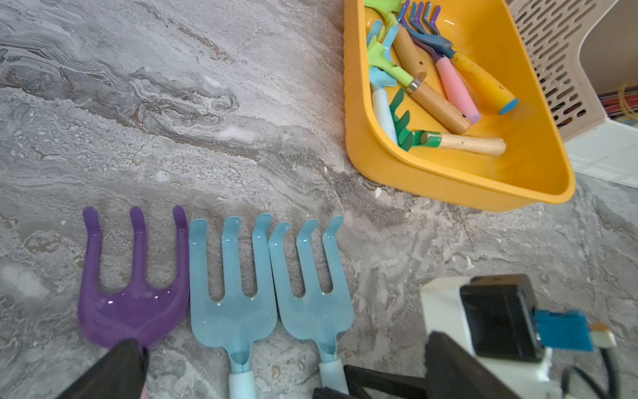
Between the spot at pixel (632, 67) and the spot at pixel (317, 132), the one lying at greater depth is the spot at pixel (632, 67).
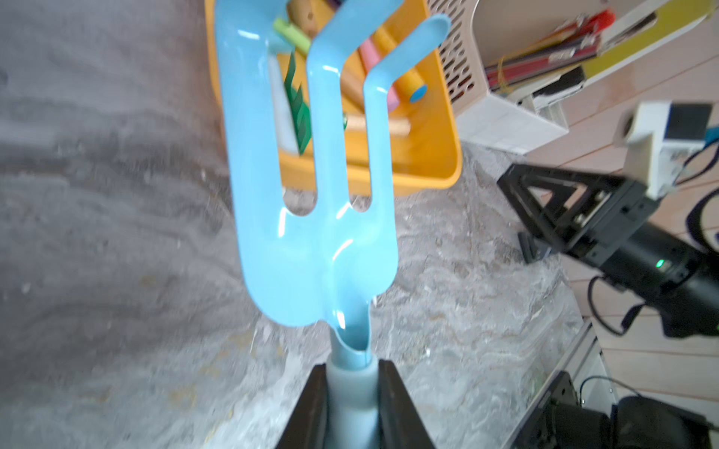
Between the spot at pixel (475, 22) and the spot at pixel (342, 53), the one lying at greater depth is the spot at pixel (475, 22).
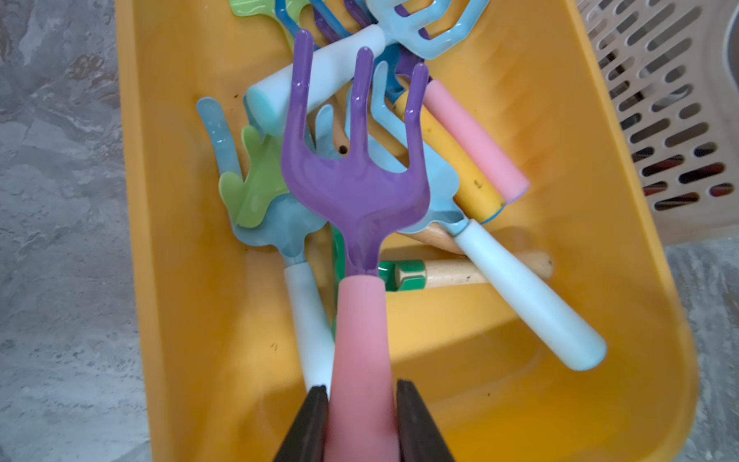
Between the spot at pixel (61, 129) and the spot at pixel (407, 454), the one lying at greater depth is the spot at pixel (61, 129).
